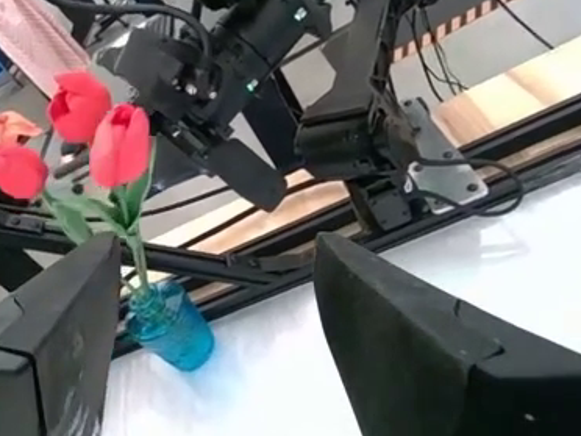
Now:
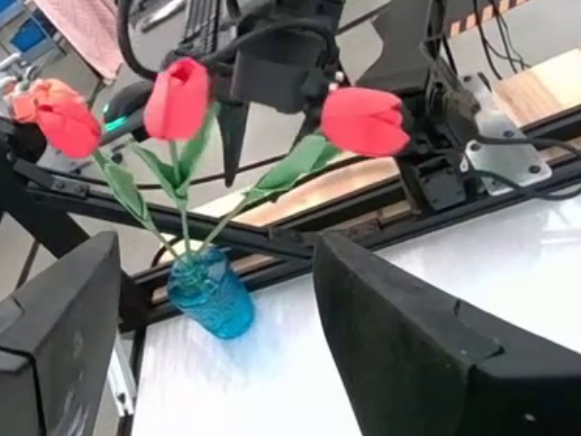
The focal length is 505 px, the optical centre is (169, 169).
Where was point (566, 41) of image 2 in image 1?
[496, 65]
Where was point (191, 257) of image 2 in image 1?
[148, 289]
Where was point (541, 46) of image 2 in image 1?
[475, 69]
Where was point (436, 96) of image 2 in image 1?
[378, 121]
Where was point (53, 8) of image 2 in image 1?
[9, 41]
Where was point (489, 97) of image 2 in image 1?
[428, 121]
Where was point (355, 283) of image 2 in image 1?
on the gripper
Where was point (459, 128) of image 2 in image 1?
[401, 151]
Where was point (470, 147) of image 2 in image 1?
[413, 169]
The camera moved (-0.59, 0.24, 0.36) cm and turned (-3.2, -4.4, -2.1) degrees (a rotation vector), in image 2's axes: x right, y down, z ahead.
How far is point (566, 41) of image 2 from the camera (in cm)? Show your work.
Same point in image 1: (496, 65)
Lens distortion: too large to triangulate
Depth: about 171.0 cm
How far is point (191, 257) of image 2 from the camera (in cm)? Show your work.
Same point in image 1: (148, 289)
Lens distortion: small
With the camera's turn undone = (148, 289) rotated by (3.2, 4.4, 2.1) degrees = (183, 259)
Disparity in x = 183 - 191 = -8 px, too small to triangulate
Depth: about 50.2 cm
